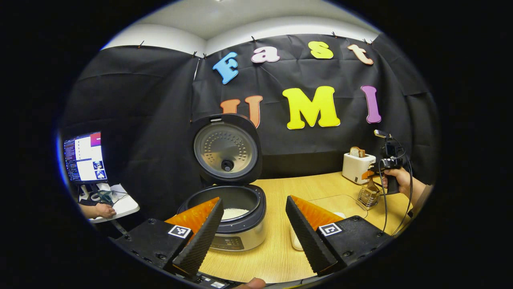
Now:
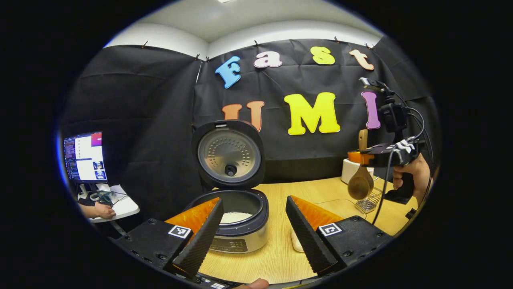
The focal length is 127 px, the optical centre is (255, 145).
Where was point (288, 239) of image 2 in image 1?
[287, 236]
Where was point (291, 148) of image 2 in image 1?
[290, 142]
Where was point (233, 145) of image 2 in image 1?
[229, 140]
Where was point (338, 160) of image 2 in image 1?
[338, 155]
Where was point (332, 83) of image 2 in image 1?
[330, 77]
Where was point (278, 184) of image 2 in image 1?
[277, 179]
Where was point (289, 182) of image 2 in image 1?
[289, 177]
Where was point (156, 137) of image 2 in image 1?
[155, 135]
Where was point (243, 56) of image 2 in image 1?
[240, 52]
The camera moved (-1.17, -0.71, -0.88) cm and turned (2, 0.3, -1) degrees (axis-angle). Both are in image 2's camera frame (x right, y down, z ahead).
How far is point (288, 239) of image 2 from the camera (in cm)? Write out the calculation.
Same point in image 1: (287, 236)
Lens distortion: too large to triangulate
Depth ≈ 26.8 cm
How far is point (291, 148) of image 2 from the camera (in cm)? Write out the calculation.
Same point in image 1: (290, 142)
Lens distortion: small
Corrected for the turn = (290, 142) rotated by (-2, -0.3, 1) degrees = (289, 147)
Shift in x = 289 - 291 = -2 px, too small to triangulate
Depth ≈ 76.4 cm
